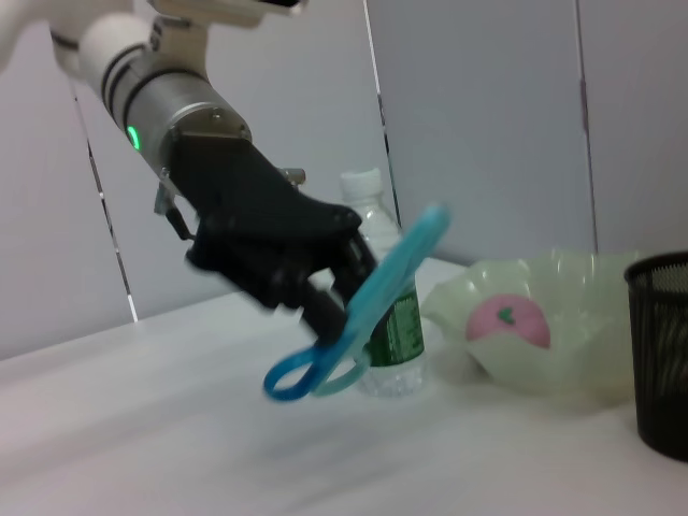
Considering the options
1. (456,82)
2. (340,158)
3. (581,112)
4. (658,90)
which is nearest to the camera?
(658,90)

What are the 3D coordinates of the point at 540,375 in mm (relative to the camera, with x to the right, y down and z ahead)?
(133, 82, 461)

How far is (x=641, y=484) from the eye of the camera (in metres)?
0.366

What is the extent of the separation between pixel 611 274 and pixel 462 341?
168mm

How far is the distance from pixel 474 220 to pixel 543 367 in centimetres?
37.1

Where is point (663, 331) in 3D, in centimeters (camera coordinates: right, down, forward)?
(17.3, 4.0, 36.4)

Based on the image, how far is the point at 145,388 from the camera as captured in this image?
61.4 centimetres

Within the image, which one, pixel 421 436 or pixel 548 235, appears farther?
pixel 548 235

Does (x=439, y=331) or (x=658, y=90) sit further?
(x=439, y=331)

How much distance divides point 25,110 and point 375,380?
0.542m

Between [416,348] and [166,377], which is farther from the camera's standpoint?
[166,377]

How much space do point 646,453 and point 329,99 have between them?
653mm

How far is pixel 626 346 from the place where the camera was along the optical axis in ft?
1.435

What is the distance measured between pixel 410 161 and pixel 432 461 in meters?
0.561

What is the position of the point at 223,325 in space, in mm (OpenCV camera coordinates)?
(-150, 77, 762)

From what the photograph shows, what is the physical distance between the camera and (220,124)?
367 millimetres

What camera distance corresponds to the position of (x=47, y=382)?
67.2cm

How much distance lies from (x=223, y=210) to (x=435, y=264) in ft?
1.852

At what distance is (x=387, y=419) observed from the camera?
481 millimetres

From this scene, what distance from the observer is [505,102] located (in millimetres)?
691

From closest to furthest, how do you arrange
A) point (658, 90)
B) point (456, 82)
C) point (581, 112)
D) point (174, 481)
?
point (174, 481) < point (658, 90) < point (581, 112) < point (456, 82)

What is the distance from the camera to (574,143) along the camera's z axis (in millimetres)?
615

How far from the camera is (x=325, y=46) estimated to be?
89.6cm
